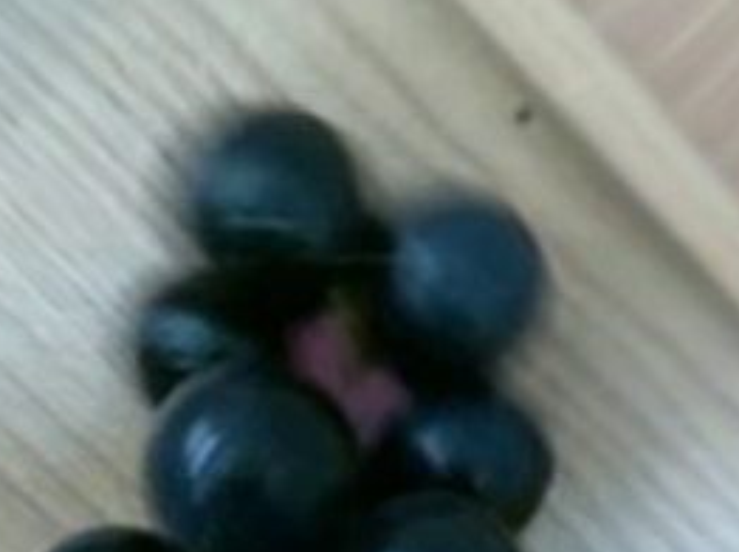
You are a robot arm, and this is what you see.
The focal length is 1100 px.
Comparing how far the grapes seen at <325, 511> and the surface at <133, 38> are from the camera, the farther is the surface at <133, 38>.
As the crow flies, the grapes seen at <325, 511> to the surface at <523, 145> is 5.6 centimeters.
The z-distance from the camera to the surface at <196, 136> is 13.8 centimeters.
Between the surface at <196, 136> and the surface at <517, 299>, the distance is 4.7 centimeters.
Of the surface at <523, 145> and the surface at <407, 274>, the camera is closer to the surface at <407, 274>.
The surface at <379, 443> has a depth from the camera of 11.5 centimeters.
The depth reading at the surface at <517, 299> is 11.5 centimeters.
